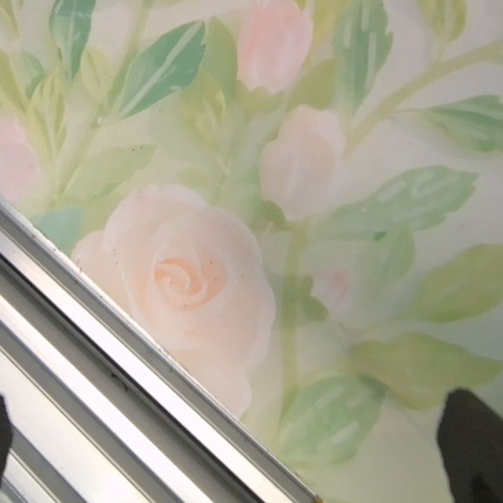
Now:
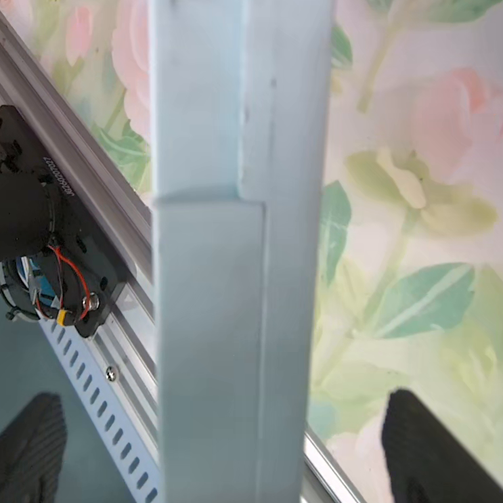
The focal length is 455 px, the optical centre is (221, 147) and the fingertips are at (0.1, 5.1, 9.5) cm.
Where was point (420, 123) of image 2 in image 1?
out of view
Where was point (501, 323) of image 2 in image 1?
[228, 67]
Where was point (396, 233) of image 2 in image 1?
[137, 9]
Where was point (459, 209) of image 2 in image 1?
out of view
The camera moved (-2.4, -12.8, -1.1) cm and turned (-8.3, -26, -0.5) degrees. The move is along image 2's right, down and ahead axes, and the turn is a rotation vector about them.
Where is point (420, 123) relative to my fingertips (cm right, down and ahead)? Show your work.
Same point in image 1: out of view, so can't triangulate
Depth ≈ 20.2 cm
Right of the camera = (x - centre x) × depth / focal length = (420 - 221) × 20.2 / 455 = 8.8 cm
Down from the camera = (y - centre y) × depth / focal length = (123 - 147) × 20.2 / 455 = -1.1 cm
Offset = (right, down, depth) - fingertips = (8.8, -1.1, 20.2) - (0.1, 5.1, 9.5) = (8.7, -6.2, 10.7) cm
Between the fingers? no
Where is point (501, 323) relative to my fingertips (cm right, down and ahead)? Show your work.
Same point in image 1: (228, 67)
Lens distortion: small
Corrected for the turn = (228, 67) rotated by (8.3, 26, 0.5) degrees = (458, -18)
Disparity in y = -18 - 323 = -341 px
Pixels from centre = -18 - 147 = -165 px
Depth = (focal length × move down - pixels from centre × move ahead) / disparity = (455 × (-12.8) - (-165) × (-1.1)) / (-341) = (-5824 - 181.5) / (-341) = -6005.5 / (-341) = 17.6 cm
Right of the camera ≈ 10.9 cm
Down from the camera ≈ 6.4 cm
Offset = (right, down, depth) - fingertips = (10.9, 6.4, 17.6) - (0.1, 5.1, 9.5) = (10.8, 1.3, 8.1) cm
Between the fingers? no
